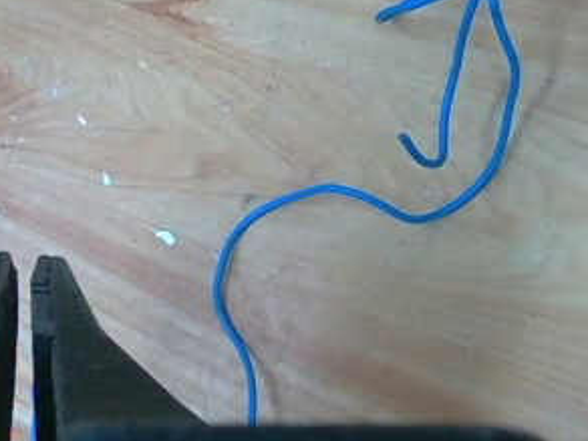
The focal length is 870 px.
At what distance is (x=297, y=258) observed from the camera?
236mm

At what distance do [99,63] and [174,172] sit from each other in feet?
0.145

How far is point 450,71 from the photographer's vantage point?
0.236m

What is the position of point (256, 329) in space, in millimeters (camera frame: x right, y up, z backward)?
(-11, -28, -235)

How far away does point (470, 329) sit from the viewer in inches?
8.84

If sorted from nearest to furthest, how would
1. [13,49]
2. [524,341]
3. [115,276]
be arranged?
[524,341] < [115,276] < [13,49]

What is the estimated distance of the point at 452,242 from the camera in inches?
9.01

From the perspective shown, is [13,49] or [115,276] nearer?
[115,276]

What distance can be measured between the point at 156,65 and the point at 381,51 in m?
0.065

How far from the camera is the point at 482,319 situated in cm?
22.4

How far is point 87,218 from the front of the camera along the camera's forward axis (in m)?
0.253

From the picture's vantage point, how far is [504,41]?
0.234 meters

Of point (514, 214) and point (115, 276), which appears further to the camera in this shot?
point (115, 276)

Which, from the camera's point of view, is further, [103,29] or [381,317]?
[103,29]

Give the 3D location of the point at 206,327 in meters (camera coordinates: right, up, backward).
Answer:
(-0.024, -0.029, -0.239)

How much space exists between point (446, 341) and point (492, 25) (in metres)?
0.080

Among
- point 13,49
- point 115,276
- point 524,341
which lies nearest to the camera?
point 524,341

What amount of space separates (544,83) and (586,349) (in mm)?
63

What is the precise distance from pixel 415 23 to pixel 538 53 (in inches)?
1.19

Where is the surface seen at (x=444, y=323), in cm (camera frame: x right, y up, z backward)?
(3.4, -2.4, -22.6)

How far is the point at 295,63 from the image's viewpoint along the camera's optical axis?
24.6 centimetres

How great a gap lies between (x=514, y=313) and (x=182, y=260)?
84mm

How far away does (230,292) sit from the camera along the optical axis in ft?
0.784
